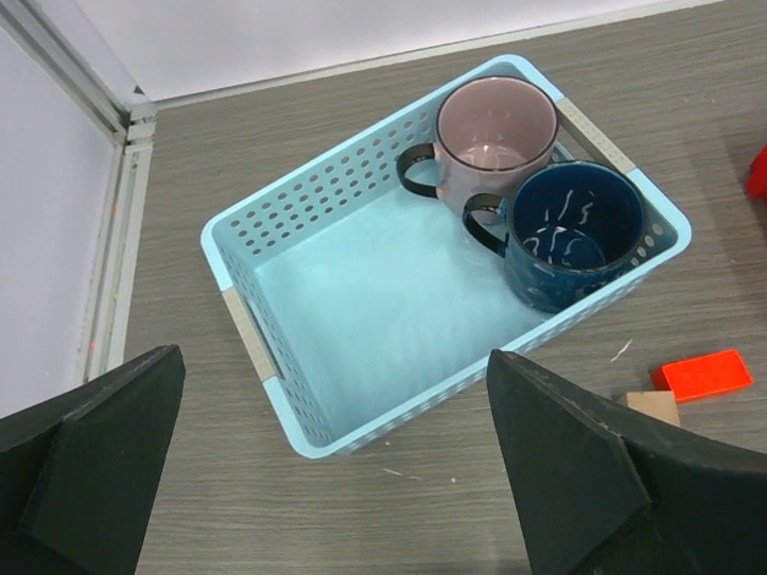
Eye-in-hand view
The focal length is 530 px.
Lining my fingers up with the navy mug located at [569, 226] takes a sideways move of 19 cm right.
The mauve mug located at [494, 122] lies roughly 35 cm from the fingertips.
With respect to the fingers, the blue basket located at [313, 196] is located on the left.
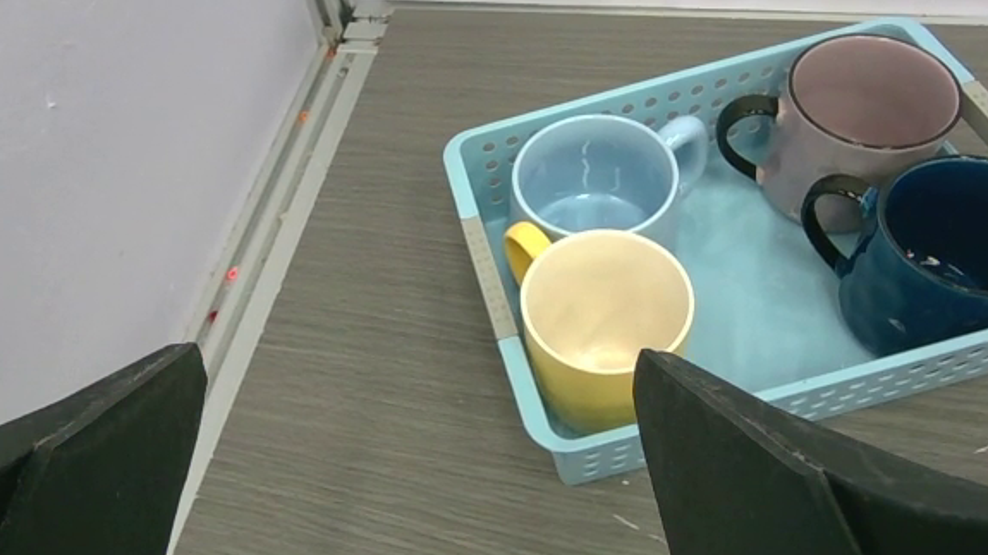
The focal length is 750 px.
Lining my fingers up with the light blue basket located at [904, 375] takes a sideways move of 24 cm right.
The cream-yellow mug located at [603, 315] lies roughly 22 cm from the fingertips.
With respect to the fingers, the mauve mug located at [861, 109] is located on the right.
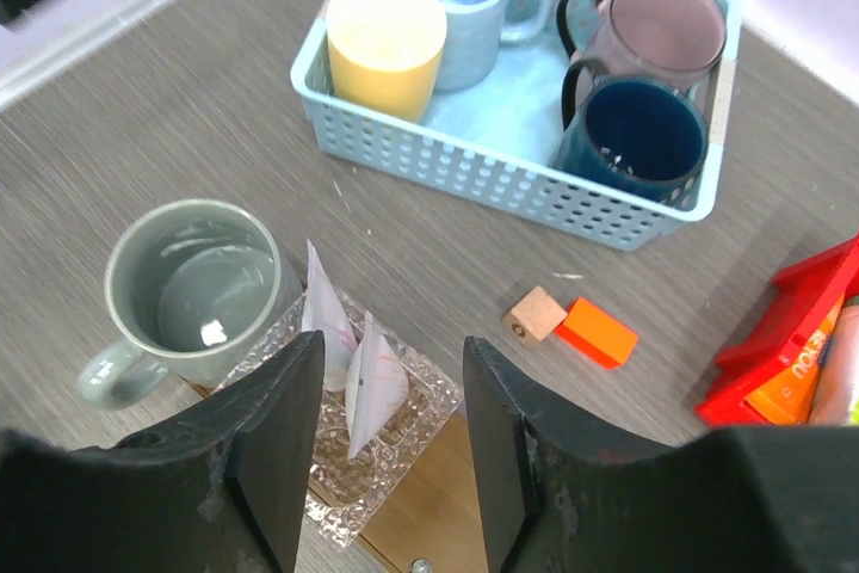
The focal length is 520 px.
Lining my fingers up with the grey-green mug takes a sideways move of 14 cm left.
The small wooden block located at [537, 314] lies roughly 24 cm from the fingertips.
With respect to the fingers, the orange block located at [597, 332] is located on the right.
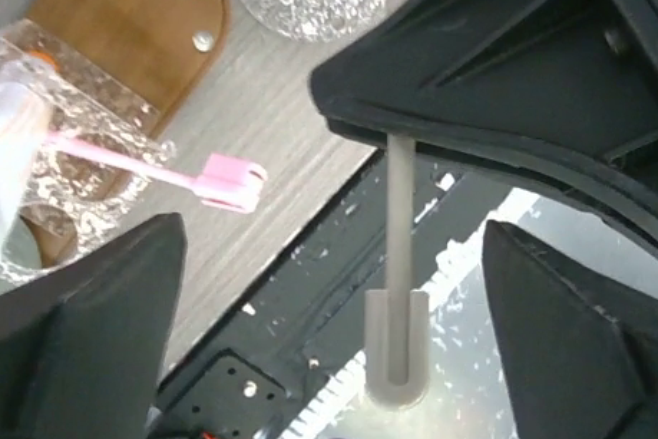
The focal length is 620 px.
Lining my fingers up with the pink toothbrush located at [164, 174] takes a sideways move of 8 cm left.
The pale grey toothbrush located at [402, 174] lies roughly 3 cm from the fingertips.
